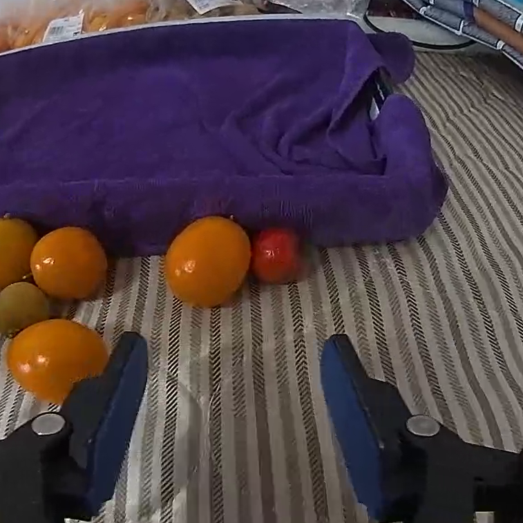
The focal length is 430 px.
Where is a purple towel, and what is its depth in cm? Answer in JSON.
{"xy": [156, 131], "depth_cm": 25.4}
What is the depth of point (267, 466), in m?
0.123
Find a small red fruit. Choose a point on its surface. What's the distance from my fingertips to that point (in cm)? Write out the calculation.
Where the fingertips would meet: at (235, 352), depth ≈ 12.9 cm
Small red fruit: at (275, 253), depth ≈ 16.4 cm
Ahead = object depth − fingertip depth = 16.4 − 12.9 = 3.5 cm
Right of the fingertips ≈ 1.6 cm
Down from the fingertips ≈ -2.9 cm
Straight-line distance = √(ahead² + right² + down²) = √(3.5² + 1.6² + (-2.9)²) = 4.8 cm
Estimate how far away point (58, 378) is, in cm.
12.9
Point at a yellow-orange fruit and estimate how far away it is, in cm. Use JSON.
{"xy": [52, 356], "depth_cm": 13.0}
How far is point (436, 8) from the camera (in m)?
0.301
